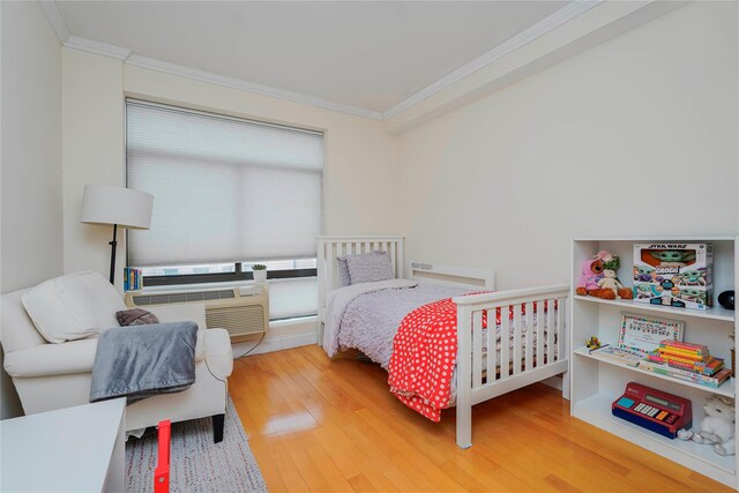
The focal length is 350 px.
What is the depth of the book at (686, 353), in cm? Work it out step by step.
Opposite edges: (657, 351), (708, 357)
Real size ~ 24.7 cm
Size in pixels = sqrt((708 - 657)**2 + (357 - 351)**2) = 51 px
Depth = focal length * real size / size in pixels = 350 * 24.7 / 51 = 169.5 cm
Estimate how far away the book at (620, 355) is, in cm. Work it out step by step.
Opposite edges: (590, 350), (639, 364)
Real size ~ 27.7 cm
Size in pixels = sqrt((639 - 590)**2 + (364 - 350)**2) = 51 px
Depth = focal length * real size / size in pixels = 350 * 27.7 / 51 = 190.1 cm
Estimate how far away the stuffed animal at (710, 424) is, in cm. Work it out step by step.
Opposite edges: (719, 395), (719, 454)
Real size ~ 27.8 cm
Size in pixels = 454 - 395 = 59 px
Depth = focal length * real size / size in pixels = 350 * 27.8 / 59 = 164.9 cm
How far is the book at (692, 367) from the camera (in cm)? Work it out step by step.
Opposite edges: (669, 366), (724, 362)
Real size ~ 25.5 cm
Size in pixels = sqrt((724 - 669)**2 + (366 - 362)**2) = 55 px
Depth = focal length * real size / size in pixels = 350 * 25.5 / 55 = 162.3 cm
